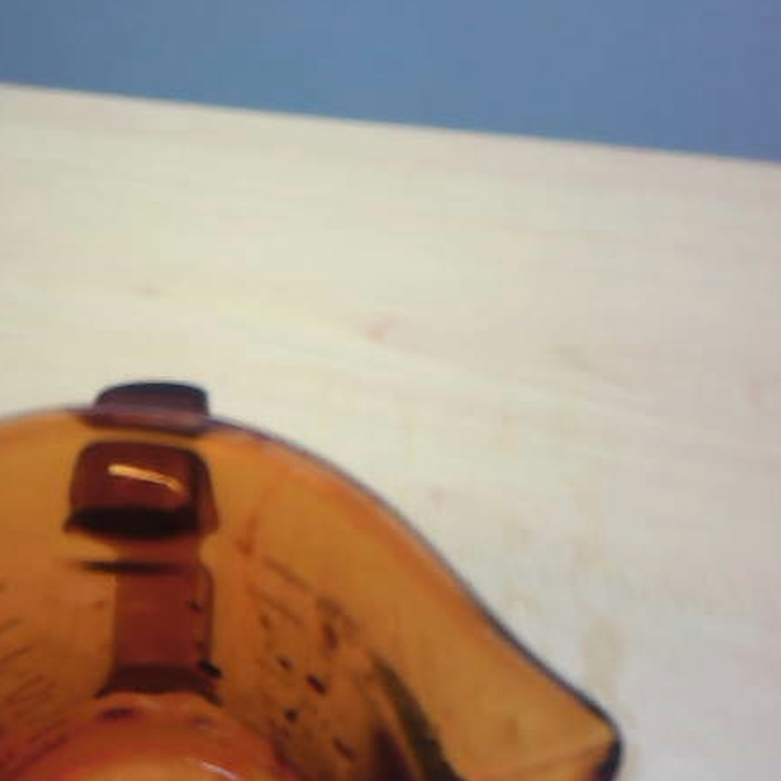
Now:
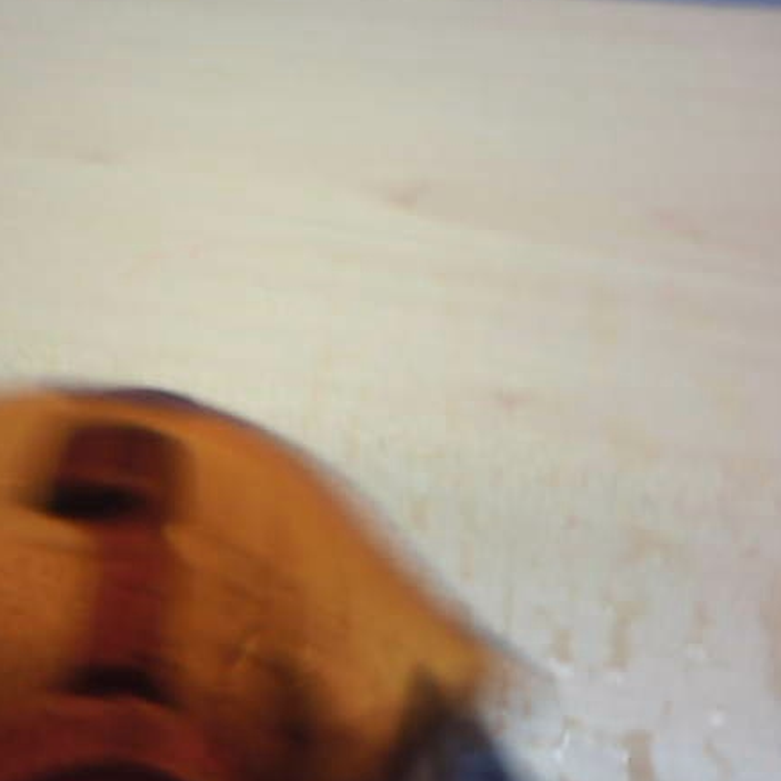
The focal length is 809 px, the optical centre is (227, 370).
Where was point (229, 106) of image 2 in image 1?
[247, 244]
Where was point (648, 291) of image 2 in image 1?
[546, 414]
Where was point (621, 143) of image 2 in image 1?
[546, 286]
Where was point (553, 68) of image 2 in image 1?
[502, 214]
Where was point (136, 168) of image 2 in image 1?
[177, 301]
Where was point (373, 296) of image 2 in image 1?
[349, 414]
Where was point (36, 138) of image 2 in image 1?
[100, 272]
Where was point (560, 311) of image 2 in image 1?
[481, 428]
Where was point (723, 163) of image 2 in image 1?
[620, 305]
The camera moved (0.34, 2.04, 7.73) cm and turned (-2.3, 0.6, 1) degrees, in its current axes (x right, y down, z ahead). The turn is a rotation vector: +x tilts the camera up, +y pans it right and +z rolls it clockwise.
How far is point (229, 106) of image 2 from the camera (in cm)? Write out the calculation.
Match in image 1: (247, 244)
Lens distortion: small
Corrected for the turn = (247, 244) rotated by (2.3, -0.6, -1) degrees = (236, 210)
Shift in y = 210 - 106 = 104 px
Pixels from centre = 210 - 370 = -160 px
Depth = (focal length × move down - pixels from centre × move ahead) / shift = (809 × 2.04 - (-160) × 7.73) / 104 = (1650.36 - (-1236.8)) / 104 = 2887.16 / 104 = 27.8 cm
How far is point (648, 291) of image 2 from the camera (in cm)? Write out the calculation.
Match in image 1: (546, 414)
Lens distortion: small
Corrected for the turn = (546, 414) rotated by (2.3, -0.6, -1) degrees = (536, 376)
Shift in x = 536 - 648 = -112 px
Pixels from centre = 536 - 227 = 309 px
Depth = (focal length × move right - pixels from centre × move ahead) / shift = (809 × 0.34 - 309 × 7.73) / (-112) = (275.06 - 2388.57) / (-112) = -2113.51 / (-112) = 18.9 cm
